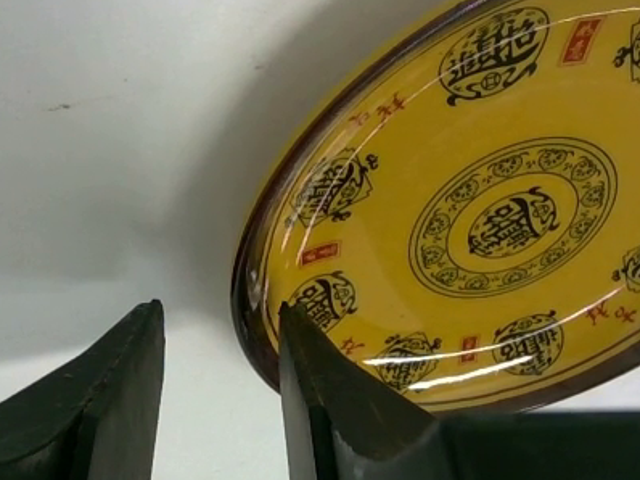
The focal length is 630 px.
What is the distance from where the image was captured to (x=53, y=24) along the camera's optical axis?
10.5 centimetres

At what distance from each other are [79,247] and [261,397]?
8.7 cm

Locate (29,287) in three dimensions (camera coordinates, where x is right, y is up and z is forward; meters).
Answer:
(-0.070, -0.011, 0.145)

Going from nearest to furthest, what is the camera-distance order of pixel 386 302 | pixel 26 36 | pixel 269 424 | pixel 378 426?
1. pixel 378 426
2. pixel 26 36
3. pixel 386 302
4. pixel 269 424

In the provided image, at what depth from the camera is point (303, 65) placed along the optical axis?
0.122m

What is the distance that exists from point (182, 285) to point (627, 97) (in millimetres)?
108

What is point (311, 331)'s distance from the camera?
0.403 feet

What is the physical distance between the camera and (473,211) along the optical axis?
0.492ft

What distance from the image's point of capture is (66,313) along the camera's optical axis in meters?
0.154

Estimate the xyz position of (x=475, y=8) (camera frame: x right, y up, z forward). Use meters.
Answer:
(0.027, 0.040, 0.112)

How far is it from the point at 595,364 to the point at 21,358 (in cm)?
16.3

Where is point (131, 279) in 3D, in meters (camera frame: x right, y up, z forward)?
(-0.047, -0.010, 0.152)

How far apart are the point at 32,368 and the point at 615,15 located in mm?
160

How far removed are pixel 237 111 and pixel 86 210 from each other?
4.0 cm

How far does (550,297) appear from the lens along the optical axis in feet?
0.584

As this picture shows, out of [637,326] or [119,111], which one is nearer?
[119,111]

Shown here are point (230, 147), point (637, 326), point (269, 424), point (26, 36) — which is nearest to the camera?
point (26, 36)

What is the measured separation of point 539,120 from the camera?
0.446 ft

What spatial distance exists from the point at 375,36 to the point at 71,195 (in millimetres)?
70

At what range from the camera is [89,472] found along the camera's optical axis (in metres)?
0.082

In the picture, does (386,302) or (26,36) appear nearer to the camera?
(26,36)

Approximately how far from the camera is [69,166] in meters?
0.125

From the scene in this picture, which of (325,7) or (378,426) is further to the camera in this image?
(325,7)
